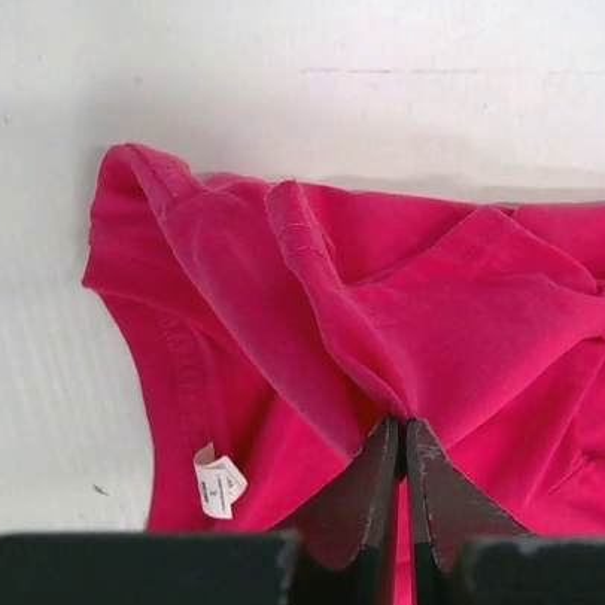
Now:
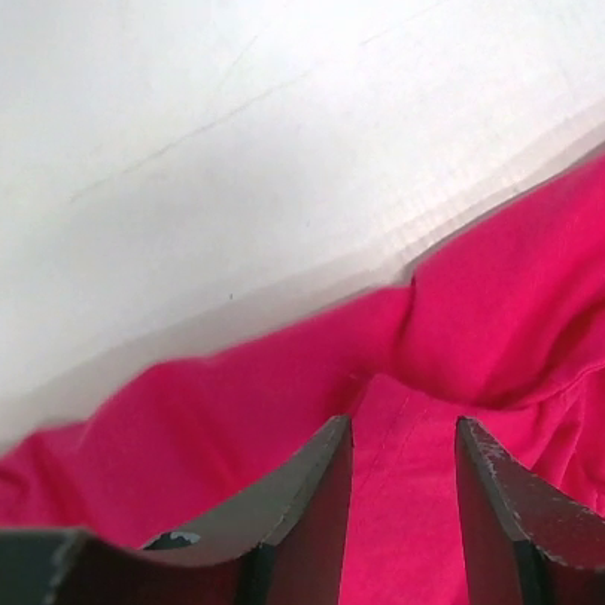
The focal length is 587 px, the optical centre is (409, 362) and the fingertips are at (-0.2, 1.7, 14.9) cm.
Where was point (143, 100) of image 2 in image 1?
[390, 29]
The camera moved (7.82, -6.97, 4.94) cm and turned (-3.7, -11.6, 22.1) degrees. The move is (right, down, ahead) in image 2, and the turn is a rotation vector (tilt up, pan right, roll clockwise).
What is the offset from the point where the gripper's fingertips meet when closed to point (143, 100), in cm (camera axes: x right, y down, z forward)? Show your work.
Match in image 1: (390, 29)
Lens distortion: small
Corrected for the turn = (390, 29) rotated by (3.7, 11.6, -22.1) degrees = (372, -9)
Disparity in x = 372 − 143 = 229 px
Pixels from centre = 372 − 409 = -37 px
Depth = (focal length × move right − pixels from centre × move ahead) ÷ disparity = (587 × 7.82 − (-37) × 4.94) ÷ 229 = (4590.34 − (-182.78)) ÷ 229 = 4773.12 ÷ 229 = 20.8 cm
Right of the camera = (x − centre x) × depth ÷ focal length = (143 − 409) × 20.8 ÷ 587 = -9.4 cm
Down from the camera = (y − centre y) × depth ÷ focal length = (100 − 362) × 20.8 ÷ 587 = -9.3 cm
From the fingertips = (right, down, depth) − fingertips = (-9.4, -9.3, 20.8) − (-0.2, 1.7, 14.9) = (-9.2, -11.0, 5.9) cm
Is that point where the fingertips would close? no
